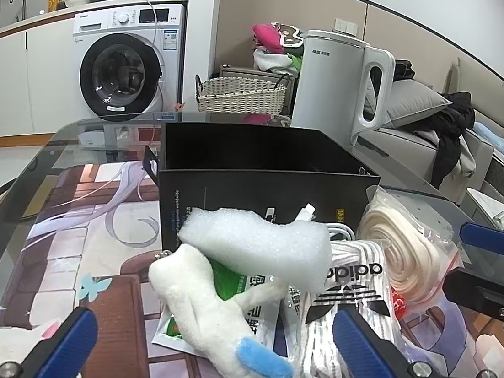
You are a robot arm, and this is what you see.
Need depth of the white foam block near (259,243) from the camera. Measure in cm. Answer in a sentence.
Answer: In camera coordinates, the white foam block near (259,243) has a depth of 14.6 cm.
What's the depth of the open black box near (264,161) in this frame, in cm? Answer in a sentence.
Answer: Relative to the camera, the open black box near (264,161) sits at a depth of 29.7 cm.
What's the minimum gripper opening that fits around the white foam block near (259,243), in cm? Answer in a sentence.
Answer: The breadth of the white foam block near (259,243) is about 3.3 cm.
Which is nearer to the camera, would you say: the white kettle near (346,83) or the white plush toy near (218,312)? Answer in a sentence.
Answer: Between the white kettle near (346,83) and the white plush toy near (218,312), the one more in the foreground is the white plush toy.
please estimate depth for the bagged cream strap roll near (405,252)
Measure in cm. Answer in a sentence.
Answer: The bagged cream strap roll near (405,252) has a depth from the camera of 16.4 cm.
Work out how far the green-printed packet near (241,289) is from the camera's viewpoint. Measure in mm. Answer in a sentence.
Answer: The green-printed packet near (241,289) is at a depth of 172 mm.
